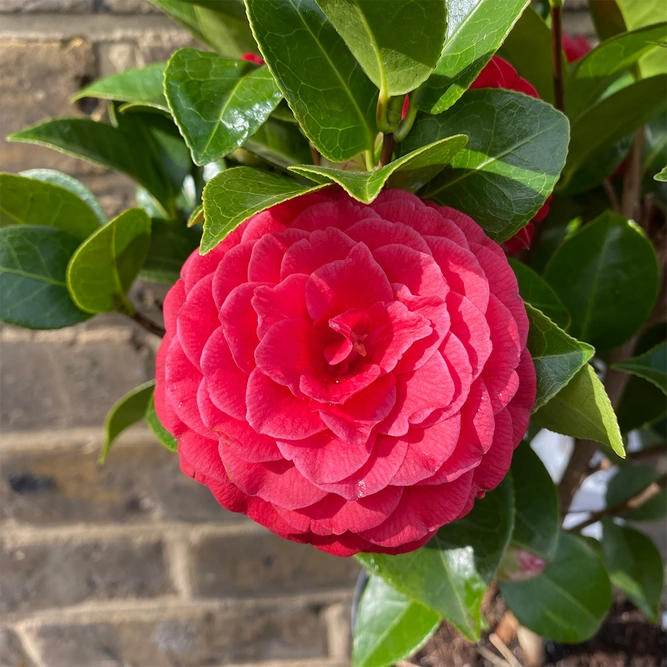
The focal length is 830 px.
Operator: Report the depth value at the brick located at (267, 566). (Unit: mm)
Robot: 517
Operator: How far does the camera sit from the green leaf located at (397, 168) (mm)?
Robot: 203
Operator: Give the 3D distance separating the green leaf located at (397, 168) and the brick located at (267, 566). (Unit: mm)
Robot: 369
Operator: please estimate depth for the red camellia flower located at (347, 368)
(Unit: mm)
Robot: 220
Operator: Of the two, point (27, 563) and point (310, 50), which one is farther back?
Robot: point (27, 563)
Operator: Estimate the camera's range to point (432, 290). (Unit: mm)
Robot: 209
